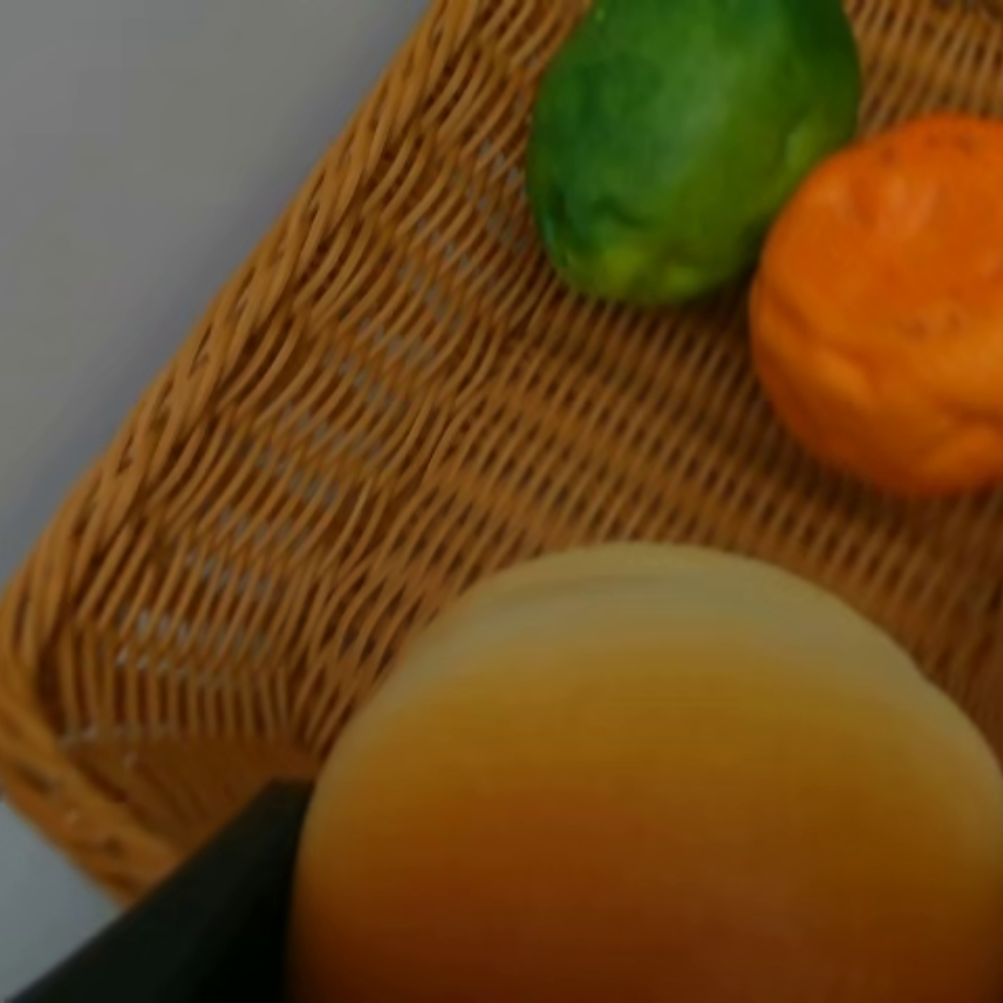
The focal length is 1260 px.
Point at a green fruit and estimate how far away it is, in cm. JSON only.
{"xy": [686, 113], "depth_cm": 24.4}
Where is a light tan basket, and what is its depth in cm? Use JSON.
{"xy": [393, 416], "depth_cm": 29.3}
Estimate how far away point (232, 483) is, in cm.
27.2
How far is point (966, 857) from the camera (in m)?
0.093
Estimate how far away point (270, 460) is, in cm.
27.6
